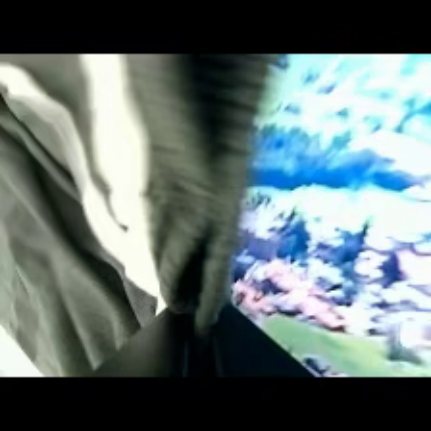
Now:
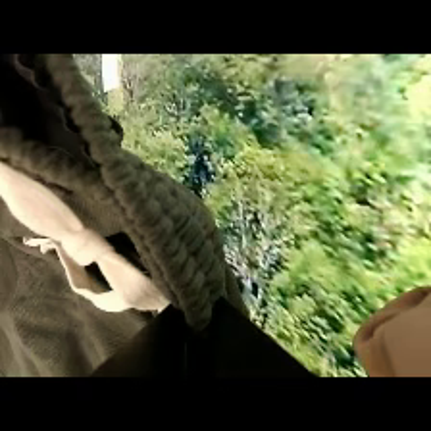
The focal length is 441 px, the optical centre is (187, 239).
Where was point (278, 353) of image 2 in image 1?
on the gripper
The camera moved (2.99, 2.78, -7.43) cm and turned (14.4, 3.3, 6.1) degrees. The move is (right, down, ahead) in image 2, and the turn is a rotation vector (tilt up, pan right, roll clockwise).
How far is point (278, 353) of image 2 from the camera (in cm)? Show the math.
In image 1: it moves with the camera, so can't triangulate
Depth by eye ≈ 11.4 cm
